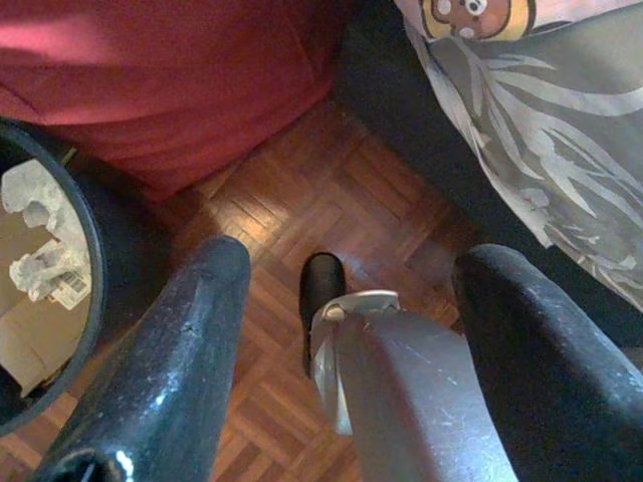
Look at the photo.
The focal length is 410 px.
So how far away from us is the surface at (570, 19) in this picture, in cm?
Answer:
Around 24.1 cm.
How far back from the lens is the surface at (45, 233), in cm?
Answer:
Its depth is about 48.5 cm.
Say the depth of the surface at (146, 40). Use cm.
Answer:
It's 31.9 cm away.
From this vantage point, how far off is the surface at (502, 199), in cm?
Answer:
44.2 cm.
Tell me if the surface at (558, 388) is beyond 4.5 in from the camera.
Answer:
Nope.
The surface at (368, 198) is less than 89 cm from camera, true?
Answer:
Yep.
